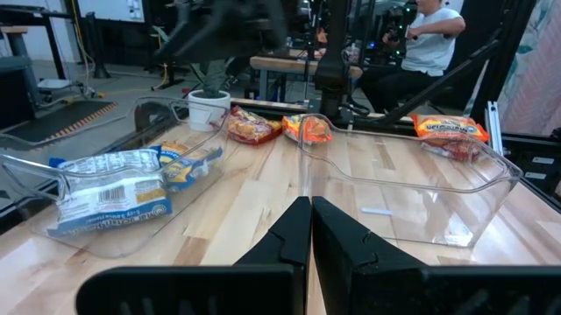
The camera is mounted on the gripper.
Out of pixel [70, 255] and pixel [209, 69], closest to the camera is pixel [70, 255].
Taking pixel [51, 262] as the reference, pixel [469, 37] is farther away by 2.053 m.
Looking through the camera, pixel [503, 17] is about 0.646 m away.
